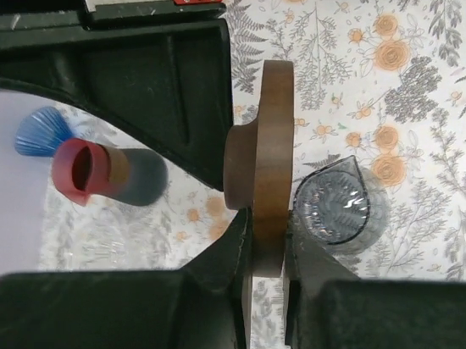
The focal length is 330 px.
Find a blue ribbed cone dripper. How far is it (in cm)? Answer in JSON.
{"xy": [44, 130], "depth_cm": 56.8}
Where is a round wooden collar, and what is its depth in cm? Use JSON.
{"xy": [258, 155], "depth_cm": 11.1}
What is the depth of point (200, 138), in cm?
14.7
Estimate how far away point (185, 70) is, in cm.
13.4
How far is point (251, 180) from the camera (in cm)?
14.3
